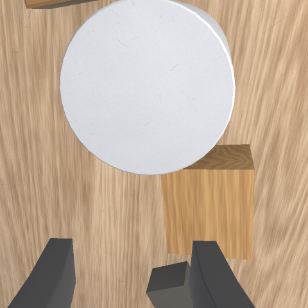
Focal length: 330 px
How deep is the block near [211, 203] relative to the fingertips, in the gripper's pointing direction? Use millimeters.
About 52 mm
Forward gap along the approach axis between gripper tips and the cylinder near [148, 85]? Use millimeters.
About 22 mm
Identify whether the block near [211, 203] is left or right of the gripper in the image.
Right
